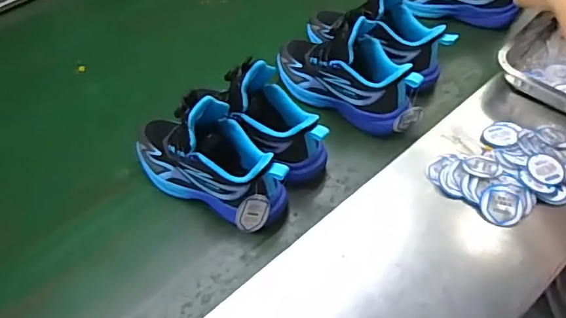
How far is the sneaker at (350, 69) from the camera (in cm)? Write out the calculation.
Edges: (296, 39), (390, 134)
Physical size across the line of sight ≈ 19.6 cm
Size in pixels = √((390 − 296)² + (134 − 39)²) = 134 px
Focal length ≈ 490 px
Depth = focal length × physical size / size in pixels = 490 × 19.6 / 134 = 71.7 cm
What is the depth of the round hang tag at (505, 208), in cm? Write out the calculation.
Edges: (479, 204), (525, 204)
Physical size across the line of sight ≈ 5.7 cm
Size in pixels = 525 − 479 = 46 px
Depth = focal length × physical size / size in pixels = 490 × 5.7 / 46 = 60.7 cm
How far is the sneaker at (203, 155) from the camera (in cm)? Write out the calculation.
Edges: (154, 120), (259, 229)
Physical size across the line of sight ≈ 19.7 cm
Size in pixels = √((259 − 154)² + (229 − 120)²) = 151 px
Depth = focal length × physical size / size in pixels = 490 × 19.7 / 151 = 63.9 cm
